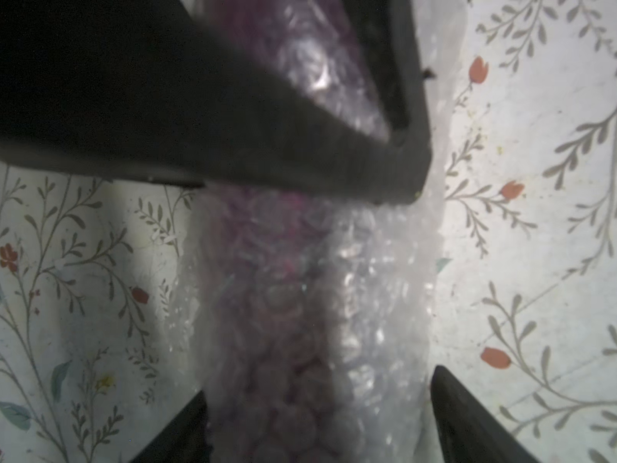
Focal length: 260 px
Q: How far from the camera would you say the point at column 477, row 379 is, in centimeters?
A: 9.8 centimeters, roughly.
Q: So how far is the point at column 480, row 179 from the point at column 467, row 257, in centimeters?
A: They're about 2.9 centimeters apart.
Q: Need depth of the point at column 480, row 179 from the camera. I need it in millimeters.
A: Depth: 94 millimeters.
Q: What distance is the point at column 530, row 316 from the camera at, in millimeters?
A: The camera is 91 millimeters from the point at column 530, row 316.
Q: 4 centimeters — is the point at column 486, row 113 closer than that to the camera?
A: No.
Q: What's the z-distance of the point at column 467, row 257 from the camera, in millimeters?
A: About 96 millimeters from the camera.
